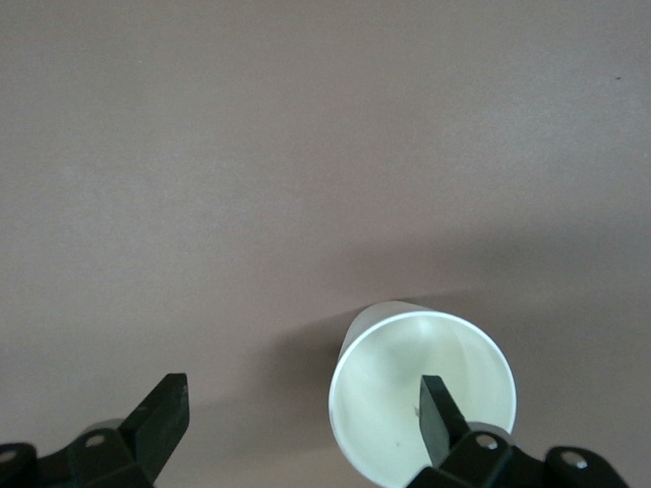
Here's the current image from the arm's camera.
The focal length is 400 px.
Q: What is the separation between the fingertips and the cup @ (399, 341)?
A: roughly 93 millimetres
